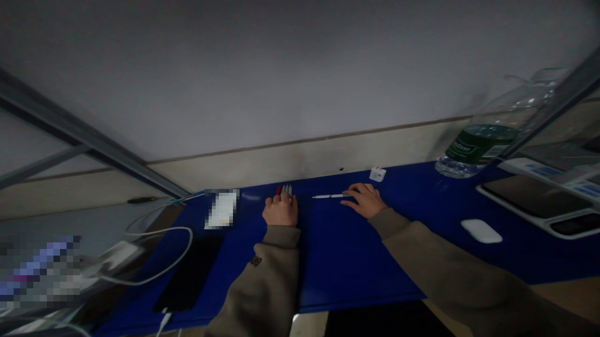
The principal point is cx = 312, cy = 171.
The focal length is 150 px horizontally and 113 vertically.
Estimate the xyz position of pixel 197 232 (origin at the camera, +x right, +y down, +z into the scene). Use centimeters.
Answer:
(-31.8, 22.5, 42.3)

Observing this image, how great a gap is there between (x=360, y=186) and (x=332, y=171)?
14.5 centimetres

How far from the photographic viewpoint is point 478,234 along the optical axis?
31.1 centimetres

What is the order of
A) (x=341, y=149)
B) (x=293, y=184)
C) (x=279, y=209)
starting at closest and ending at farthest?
(x=279, y=209) < (x=341, y=149) < (x=293, y=184)

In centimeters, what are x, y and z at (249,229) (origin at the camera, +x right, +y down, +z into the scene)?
(-17.2, 21.1, 41.3)

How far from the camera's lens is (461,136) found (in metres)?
0.395

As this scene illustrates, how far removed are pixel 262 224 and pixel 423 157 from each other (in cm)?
58.8

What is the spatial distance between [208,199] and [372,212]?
53.9 cm

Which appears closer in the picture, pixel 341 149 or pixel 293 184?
pixel 341 149

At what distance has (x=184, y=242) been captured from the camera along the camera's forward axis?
0.400 meters

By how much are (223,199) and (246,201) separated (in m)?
0.098

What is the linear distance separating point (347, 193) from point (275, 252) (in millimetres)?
251

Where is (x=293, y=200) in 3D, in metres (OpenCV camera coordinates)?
(-0.054, 0.110, 0.421)

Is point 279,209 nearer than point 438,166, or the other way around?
point 279,209

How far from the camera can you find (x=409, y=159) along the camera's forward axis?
0.520m

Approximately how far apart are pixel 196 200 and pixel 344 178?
0.541 m

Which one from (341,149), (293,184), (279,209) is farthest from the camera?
(293,184)

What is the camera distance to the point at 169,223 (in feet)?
1.540

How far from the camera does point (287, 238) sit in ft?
1.091

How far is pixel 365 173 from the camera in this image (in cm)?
57.0

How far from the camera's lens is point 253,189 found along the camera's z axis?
53.7 centimetres

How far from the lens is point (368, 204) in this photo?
36.4cm
